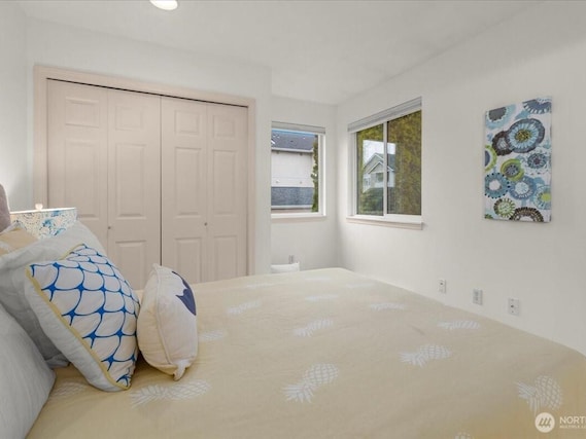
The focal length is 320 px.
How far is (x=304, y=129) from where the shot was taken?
439cm

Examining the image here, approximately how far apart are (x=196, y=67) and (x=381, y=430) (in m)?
3.21

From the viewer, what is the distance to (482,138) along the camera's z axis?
2580 millimetres

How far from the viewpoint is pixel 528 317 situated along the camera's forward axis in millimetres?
2309

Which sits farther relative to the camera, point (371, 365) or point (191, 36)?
point (191, 36)

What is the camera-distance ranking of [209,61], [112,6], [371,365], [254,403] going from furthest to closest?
[209,61]
[112,6]
[371,365]
[254,403]

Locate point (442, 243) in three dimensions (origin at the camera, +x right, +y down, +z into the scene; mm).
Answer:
(1428, 226, 2990)

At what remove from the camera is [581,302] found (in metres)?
2.01

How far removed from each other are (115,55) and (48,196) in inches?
51.2

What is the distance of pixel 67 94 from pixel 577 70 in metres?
3.72

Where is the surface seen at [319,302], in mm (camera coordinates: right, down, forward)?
(131, 400, 1526)

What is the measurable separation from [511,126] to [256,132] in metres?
2.25

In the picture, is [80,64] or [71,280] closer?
[71,280]

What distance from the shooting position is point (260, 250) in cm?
335

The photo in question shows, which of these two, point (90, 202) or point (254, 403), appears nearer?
point (254, 403)

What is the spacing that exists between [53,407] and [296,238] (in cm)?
370

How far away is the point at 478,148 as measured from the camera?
2620 millimetres

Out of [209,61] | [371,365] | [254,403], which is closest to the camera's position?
[254,403]

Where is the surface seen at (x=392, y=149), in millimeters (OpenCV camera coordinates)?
(1193, -833, 3750)

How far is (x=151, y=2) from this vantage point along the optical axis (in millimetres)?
2282

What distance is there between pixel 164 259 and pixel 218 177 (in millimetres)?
933

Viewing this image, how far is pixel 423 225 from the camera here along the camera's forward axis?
3189mm

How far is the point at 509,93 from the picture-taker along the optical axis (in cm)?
239
